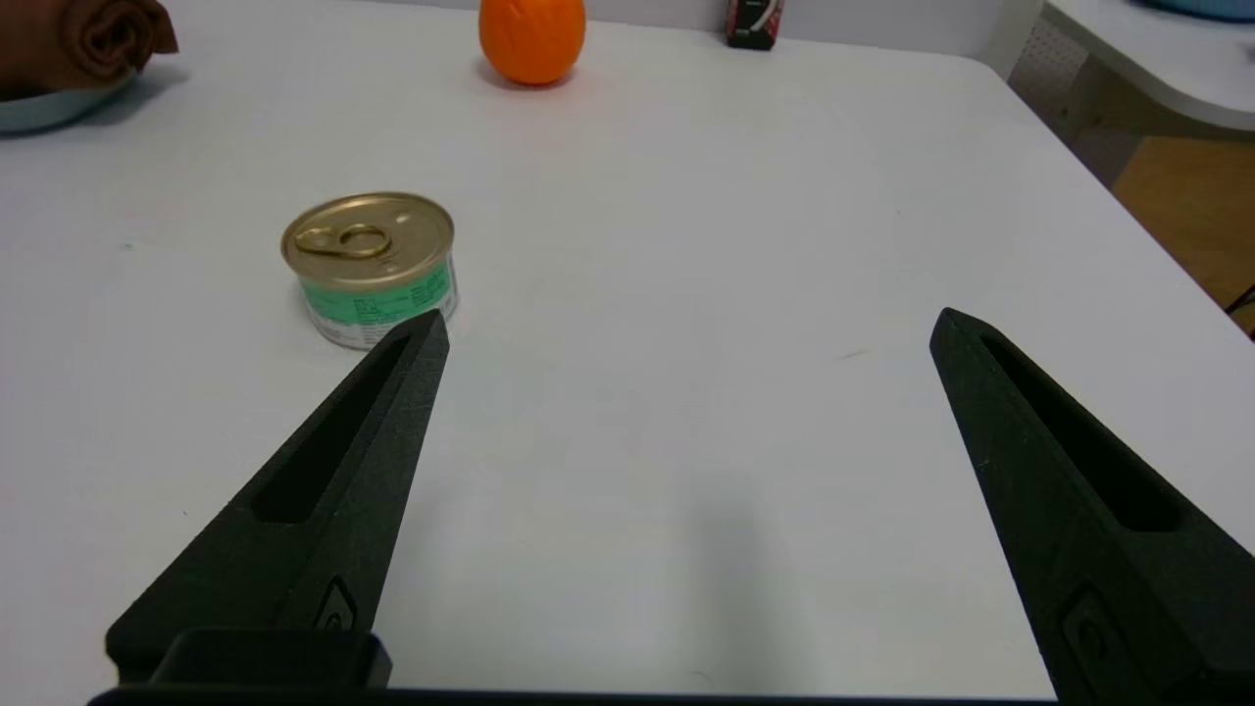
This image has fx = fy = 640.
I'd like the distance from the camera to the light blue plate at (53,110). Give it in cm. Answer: About 35.7 centimeters.
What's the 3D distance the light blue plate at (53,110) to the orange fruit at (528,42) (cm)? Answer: About 27.5 centimeters.
